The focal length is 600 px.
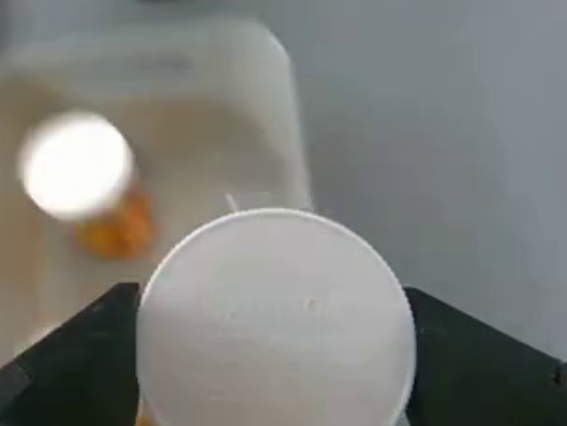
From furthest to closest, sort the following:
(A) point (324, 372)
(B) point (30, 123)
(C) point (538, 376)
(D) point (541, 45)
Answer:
(D) point (541, 45) > (B) point (30, 123) > (A) point (324, 372) > (C) point (538, 376)

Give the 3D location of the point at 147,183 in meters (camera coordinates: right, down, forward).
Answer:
(-0.070, -0.015, 0.305)

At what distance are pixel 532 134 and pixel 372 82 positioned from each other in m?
0.083

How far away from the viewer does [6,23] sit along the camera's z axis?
1.186 feet

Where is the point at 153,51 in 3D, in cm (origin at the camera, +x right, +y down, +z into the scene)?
(-5.7, -7.0, 25.7)

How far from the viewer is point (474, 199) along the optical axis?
0.299 metres

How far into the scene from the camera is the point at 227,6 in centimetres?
35.8

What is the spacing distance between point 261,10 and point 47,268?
0.631ft

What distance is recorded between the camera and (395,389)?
0.321ft

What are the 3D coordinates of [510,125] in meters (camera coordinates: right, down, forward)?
(0.112, -0.044, 0.316)

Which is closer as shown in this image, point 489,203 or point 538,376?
point 538,376

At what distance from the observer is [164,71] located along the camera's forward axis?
265 mm

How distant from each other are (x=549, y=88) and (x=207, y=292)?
0.920 feet

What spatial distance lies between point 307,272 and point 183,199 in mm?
209

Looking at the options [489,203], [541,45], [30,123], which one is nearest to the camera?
[30,123]

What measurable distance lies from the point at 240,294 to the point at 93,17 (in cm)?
31.2

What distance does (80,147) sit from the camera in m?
0.238

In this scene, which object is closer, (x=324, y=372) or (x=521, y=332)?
(x=324, y=372)

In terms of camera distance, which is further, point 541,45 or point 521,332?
point 541,45

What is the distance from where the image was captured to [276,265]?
10.0cm

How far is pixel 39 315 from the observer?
0.895ft

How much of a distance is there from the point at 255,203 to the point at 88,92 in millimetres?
96

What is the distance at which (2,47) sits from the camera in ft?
1.157
